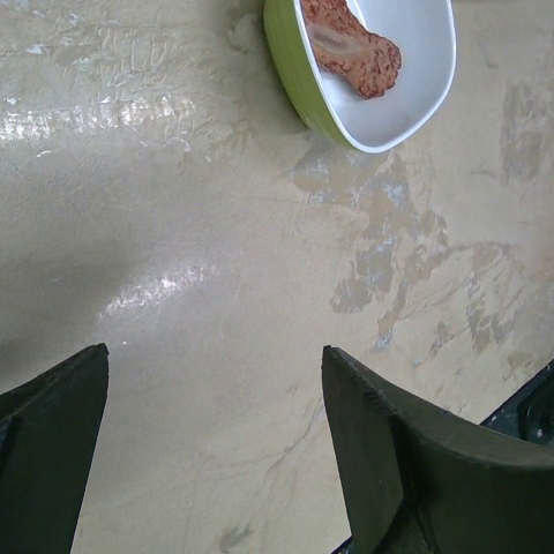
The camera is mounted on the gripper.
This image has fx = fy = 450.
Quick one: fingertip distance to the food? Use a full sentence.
The food sits 175 millimeters from the gripper's fingertips.
